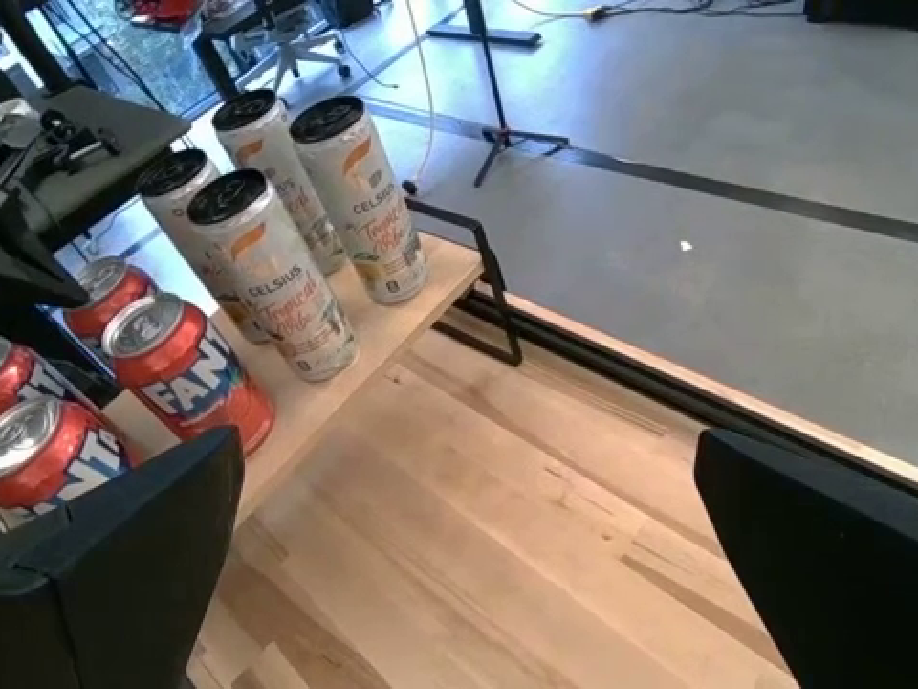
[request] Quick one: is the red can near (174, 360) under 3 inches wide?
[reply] yep
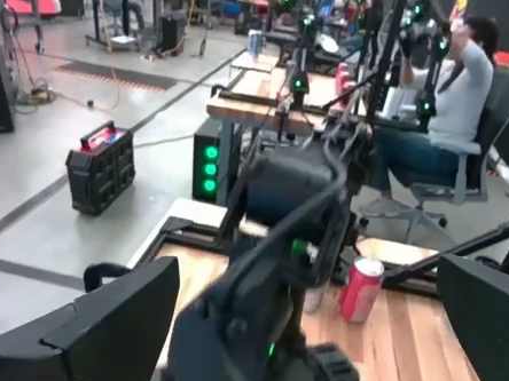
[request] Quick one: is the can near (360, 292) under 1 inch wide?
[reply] nope
